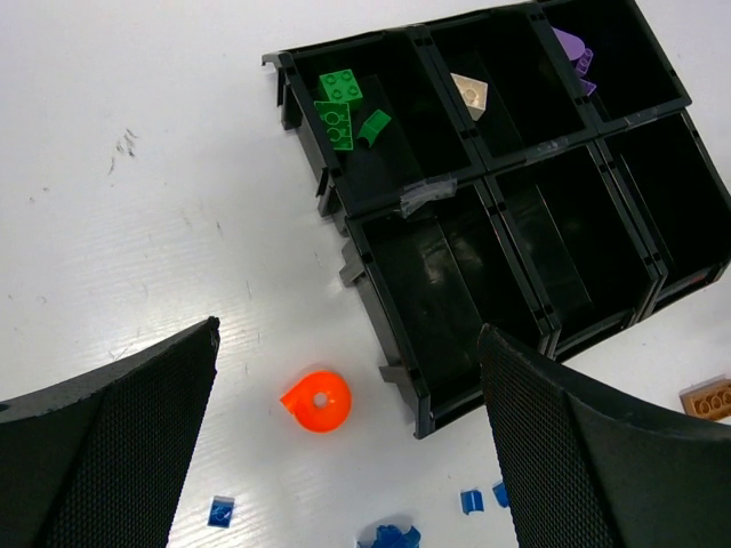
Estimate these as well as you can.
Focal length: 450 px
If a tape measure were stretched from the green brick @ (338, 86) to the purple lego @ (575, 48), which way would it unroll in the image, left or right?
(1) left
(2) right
(2) right
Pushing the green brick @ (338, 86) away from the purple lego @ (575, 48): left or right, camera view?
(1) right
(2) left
(2) left
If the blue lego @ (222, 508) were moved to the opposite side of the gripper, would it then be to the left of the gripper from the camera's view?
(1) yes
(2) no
(2) no
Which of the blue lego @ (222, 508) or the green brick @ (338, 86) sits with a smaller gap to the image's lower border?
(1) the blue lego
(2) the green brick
(1) the blue lego
